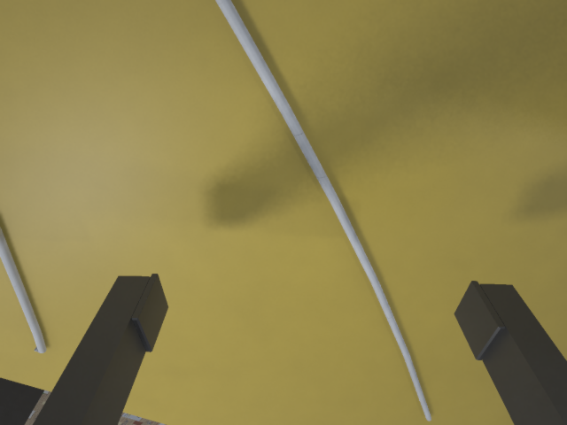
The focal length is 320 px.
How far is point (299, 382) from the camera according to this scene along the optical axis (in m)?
0.216

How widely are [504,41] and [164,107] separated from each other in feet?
0.381

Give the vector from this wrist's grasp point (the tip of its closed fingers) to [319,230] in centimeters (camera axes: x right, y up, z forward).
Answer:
(0.6, 2.2, 2.8)

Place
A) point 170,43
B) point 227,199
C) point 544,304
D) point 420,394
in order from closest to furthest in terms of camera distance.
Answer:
1. point 170,43
2. point 227,199
3. point 544,304
4. point 420,394

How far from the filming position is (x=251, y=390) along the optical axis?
0.220 m

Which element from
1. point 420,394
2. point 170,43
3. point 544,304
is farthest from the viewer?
point 420,394

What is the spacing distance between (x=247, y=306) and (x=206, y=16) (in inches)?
5.26

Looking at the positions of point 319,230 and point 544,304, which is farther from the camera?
point 544,304

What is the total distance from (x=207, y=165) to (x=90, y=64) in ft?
0.162

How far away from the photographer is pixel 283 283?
16.4 centimetres

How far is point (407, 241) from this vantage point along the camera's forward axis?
0.150m

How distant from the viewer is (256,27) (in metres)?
0.100

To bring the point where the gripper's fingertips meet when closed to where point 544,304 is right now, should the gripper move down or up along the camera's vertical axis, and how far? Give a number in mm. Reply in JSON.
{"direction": "down", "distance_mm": 21}

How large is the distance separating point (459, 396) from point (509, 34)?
0.236 meters

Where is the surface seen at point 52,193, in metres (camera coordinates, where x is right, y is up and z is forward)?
(-0.094, 0.008, 0.131)

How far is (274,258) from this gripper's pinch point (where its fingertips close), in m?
0.040

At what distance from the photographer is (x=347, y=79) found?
4.32 inches

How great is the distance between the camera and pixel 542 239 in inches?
5.98

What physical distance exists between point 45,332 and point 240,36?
0.189 meters

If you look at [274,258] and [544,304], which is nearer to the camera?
[274,258]

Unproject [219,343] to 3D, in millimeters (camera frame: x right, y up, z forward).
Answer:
(-38, -78, 190)

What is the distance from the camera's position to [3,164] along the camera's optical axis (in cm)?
12.3

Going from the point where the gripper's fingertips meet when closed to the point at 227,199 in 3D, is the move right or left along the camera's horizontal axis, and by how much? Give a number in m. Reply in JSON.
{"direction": "left", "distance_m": 0.034}

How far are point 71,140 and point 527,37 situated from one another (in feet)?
0.530

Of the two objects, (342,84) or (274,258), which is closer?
(342,84)

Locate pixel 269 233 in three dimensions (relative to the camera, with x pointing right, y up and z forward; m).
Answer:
(-0.006, -0.009, 0.145)

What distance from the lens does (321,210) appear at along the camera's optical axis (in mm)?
139
